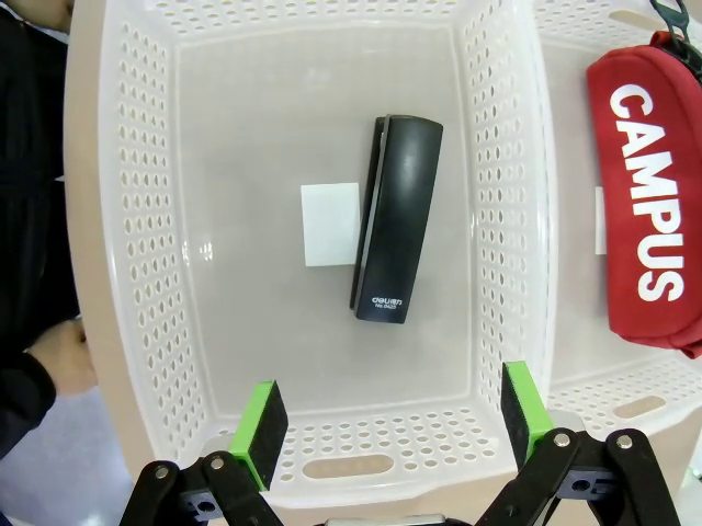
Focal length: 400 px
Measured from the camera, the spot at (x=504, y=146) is 199 mm away.
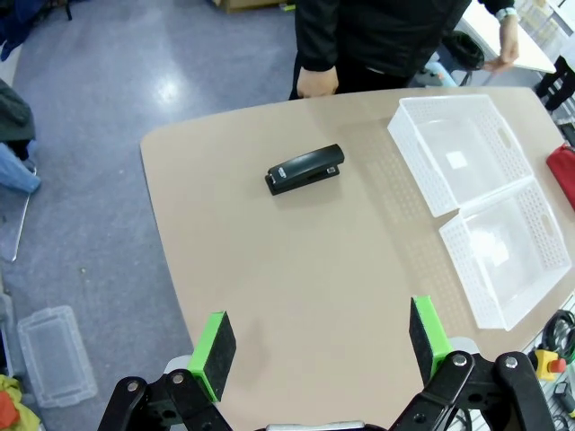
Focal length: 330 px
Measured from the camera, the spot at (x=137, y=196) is 1347 mm away.
